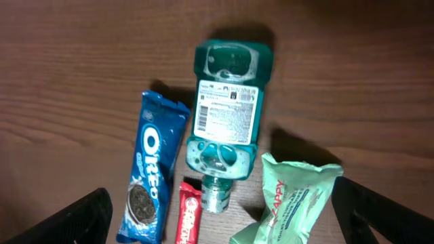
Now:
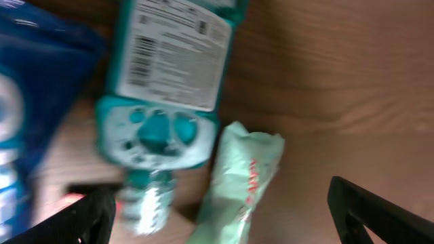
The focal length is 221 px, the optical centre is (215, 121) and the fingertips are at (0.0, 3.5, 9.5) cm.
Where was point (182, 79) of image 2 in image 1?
[224, 126]
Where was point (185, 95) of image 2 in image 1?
[227, 135]
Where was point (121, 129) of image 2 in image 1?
[193, 152]
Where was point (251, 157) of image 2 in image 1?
[278, 180]
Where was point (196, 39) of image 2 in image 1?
[230, 103]
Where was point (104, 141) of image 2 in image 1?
[187, 158]
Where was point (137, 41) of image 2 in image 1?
[200, 108]
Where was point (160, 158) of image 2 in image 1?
[214, 170]
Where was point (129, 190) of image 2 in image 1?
[203, 185]
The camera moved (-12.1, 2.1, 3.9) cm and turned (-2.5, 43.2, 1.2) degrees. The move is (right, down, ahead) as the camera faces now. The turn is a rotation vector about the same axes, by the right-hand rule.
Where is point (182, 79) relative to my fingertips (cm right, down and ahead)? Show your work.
Match in image 1: (224, 126)
Lens distortion: small
Without the rotation = (224, 126) rotated by (2.5, -43.2, -1.2) degrees = (24, 118)
Disparity in x = 24 - 182 = -158 px
Pixels from centre = 24 - 215 = -191 px
Depth = (focal length × move right - pixels from centre × move ahead) / disparity = (221 × (-12.1) - (-191) × 3.9) / (-158) = (-2674.1 - (-744.9)) / (-158) = -1929.2 / (-158) = 12.2 cm
Right of the camera = (x - centre x) × depth / focal length = (182 - 215) × 12.2 / 221 = -1.8 cm
Down from the camera = (y - centre y) × depth / focal length = (79 - 121) × 12.2 / 221 = -2.3 cm
Offset = (right, down, depth) - fingertips = (-1.8, -2.3, 12.2) - (0.0, 3.5, 9.5) = (-1.8, -5.8, 2.7) cm
Between the fingers? no
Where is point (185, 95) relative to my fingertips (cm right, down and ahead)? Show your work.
Match in image 1: (227, 135)
Lens distortion: small
Without the rotation = (227, 135) rotated by (2.5, -43.2, -1.2) degrees = (29, 129)
Disparity in x = 29 - 185 = -156 px
Pixels from centre = 29 - 215 = -186 px
Depth = (focal length × move right - pixels from centre × move ahead) / disparity = (221 × (-12.1) - (-186) × 3.9) / (-156) = (-2674.1 - (-725.4)) / (-156) = -1948.7 / (-156) = 12.5 cm
Right of the camera = (x - centre x) × depth / focal length = (185 - 215) × 12.5 / 221 = -1.7 cm
Down from the camera = (y - centre y) × depth / focal length = (95 - 121) × 12.5 / 221 = -1.5 cm
Offset = (right, down, depth) - fingertips = (-1.7, -1.5, 12.5) - (0.0, 3.5, 9.5) = (-1.7, -5.0, 3.0) cm
Between the fingers? no
